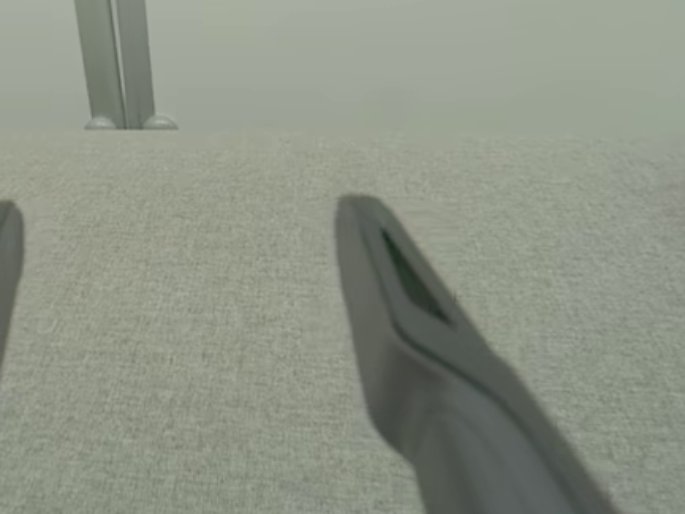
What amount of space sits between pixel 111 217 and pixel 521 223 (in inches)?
7.89

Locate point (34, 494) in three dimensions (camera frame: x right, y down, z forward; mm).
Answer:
(-100, 79, 253)

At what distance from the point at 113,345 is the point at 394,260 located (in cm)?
23.5

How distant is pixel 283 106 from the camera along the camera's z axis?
0.84m

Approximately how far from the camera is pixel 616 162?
479 millimetres

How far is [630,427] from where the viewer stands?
0.30 metres

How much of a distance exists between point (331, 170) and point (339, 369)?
17.1 centimetres

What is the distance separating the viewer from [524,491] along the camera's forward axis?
0.244 ft

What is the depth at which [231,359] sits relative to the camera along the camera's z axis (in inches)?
12.20

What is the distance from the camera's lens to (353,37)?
80.0 cm

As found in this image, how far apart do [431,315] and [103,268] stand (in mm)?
285

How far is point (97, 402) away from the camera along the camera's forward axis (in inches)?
11.27

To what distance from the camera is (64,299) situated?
1.091 feet

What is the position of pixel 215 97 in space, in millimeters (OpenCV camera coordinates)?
(-132, -171, 830)

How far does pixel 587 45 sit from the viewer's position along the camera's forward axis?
818 mm

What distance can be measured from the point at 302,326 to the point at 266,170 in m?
0.15

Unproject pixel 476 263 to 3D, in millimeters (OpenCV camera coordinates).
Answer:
(58, 2, 375)

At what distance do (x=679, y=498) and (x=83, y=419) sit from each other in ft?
0.63
